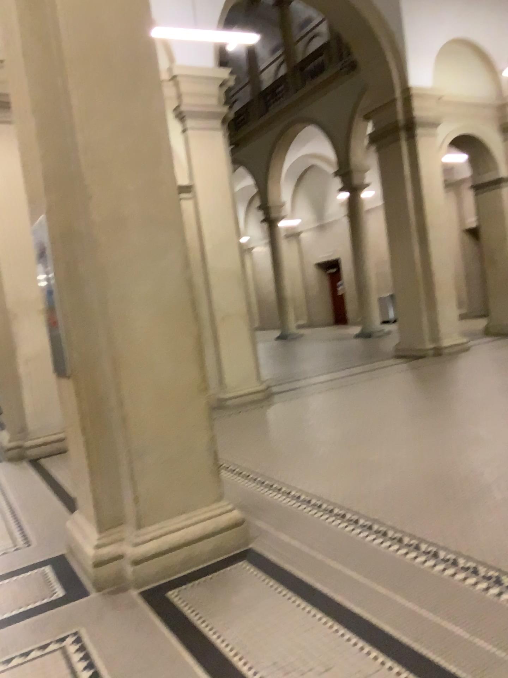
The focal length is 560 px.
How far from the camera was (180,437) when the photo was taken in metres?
3.26

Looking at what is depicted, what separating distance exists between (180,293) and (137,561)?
153cm

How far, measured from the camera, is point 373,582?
8.79ft

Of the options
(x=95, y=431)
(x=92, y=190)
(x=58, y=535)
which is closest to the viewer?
(x=92, y=190)

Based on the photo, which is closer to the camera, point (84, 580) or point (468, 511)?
point (84, 580)

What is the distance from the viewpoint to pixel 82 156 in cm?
302

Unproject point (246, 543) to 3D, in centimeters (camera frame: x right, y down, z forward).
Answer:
(-4, 125, 329)

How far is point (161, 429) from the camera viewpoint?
10.5ft

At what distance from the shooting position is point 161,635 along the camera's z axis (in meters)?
2.48

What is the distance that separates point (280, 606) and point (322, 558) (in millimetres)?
472

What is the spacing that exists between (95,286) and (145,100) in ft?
3.59

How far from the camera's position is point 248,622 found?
249cm

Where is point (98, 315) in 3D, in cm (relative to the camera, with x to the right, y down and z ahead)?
(-88, -9, 317)

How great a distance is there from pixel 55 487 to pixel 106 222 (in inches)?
112

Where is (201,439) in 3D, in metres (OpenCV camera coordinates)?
(-0.31, 0.65, 3.33)

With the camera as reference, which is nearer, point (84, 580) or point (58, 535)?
point (84, 580)

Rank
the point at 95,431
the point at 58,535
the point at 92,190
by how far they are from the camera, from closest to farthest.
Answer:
the point at 92,190, the point at 95,431, the point at 58,535

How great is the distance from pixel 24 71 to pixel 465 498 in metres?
3.65

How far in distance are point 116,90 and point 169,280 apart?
3.60 ft

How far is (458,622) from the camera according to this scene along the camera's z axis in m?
2.29

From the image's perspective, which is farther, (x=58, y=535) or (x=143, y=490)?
(x=58, y=535)

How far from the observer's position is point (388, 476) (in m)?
4.05

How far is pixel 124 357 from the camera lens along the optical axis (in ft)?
10.2
